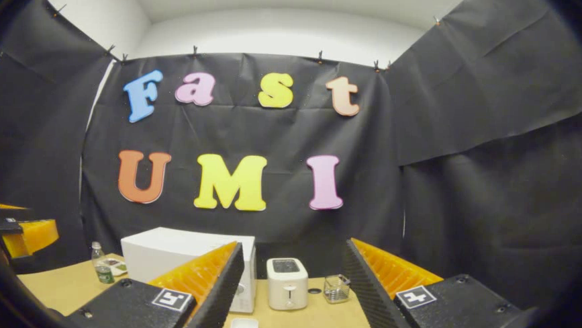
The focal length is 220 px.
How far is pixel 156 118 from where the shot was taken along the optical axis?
0.993 metres

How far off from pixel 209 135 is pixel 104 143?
63.2 cm

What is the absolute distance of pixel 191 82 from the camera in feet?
3.559

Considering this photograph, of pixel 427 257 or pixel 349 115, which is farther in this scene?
pixel 349 115

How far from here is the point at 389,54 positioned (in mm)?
1617

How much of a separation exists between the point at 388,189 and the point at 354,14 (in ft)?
7.343

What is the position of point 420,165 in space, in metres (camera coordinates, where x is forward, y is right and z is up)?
(0.897, 0.625, -0.009)

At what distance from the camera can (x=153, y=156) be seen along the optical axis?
37.34 inches

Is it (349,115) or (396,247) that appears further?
(349,115)

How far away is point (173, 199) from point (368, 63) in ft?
5.132

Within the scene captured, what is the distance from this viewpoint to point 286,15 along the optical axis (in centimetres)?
167.3

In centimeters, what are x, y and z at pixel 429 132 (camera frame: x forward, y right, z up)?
(83.9, 65.2, 16.0)

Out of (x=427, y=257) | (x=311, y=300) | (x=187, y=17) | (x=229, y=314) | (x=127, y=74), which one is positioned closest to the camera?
(x=229, y=314)

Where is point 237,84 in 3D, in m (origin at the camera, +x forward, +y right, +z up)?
(1.133, -0.305, 0.521)

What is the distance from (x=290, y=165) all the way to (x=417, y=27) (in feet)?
8.976

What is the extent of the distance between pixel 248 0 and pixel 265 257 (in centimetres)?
263.8

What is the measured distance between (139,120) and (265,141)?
73.3cm

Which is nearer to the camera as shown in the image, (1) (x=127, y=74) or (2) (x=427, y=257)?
(2) (x=427, y=257)

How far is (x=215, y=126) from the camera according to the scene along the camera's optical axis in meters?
1.069

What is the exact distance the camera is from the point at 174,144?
1.005 m

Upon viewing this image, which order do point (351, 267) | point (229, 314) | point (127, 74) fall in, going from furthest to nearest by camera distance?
point (127, 74) → point (229, 314) → point (351, 267)

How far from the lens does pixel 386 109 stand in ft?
3.818

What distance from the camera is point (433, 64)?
2.548ft
